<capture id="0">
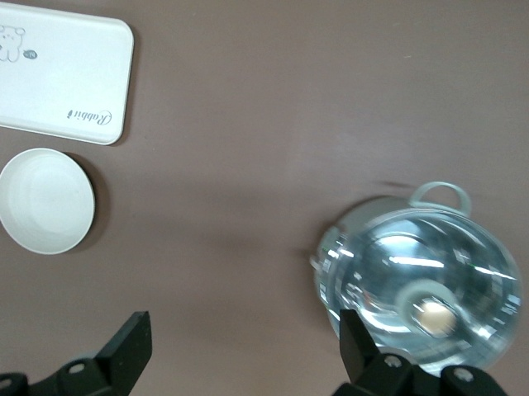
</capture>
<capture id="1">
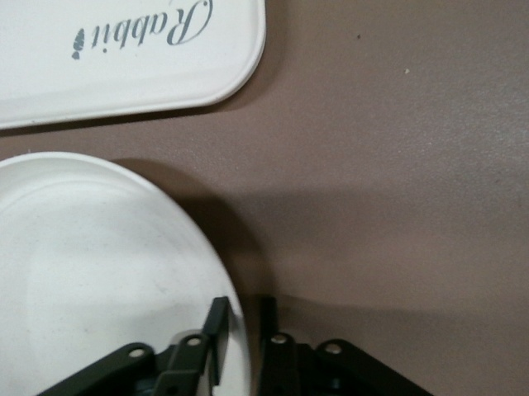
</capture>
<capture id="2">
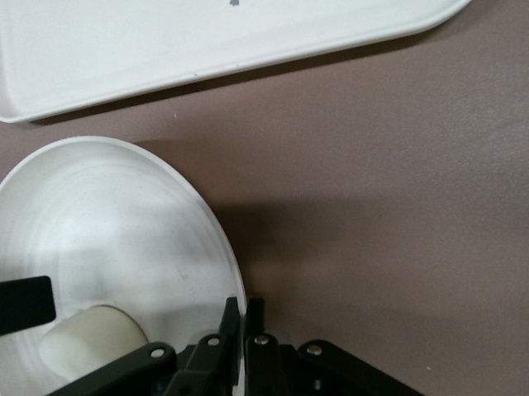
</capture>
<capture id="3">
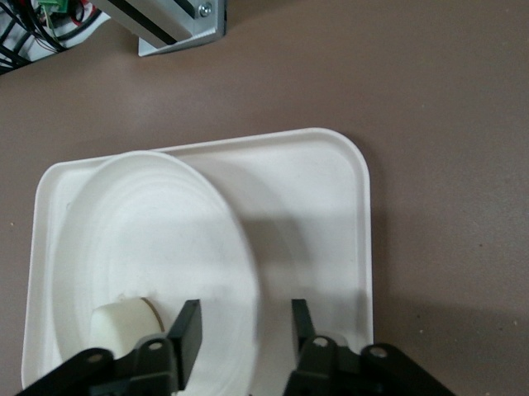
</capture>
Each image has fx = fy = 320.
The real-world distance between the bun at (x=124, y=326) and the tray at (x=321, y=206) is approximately fourteen centimetres.
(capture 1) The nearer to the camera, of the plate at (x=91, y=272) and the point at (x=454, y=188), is the point at (x=454, y=188).
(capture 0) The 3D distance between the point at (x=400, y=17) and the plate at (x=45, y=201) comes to seventy-one centimetres.
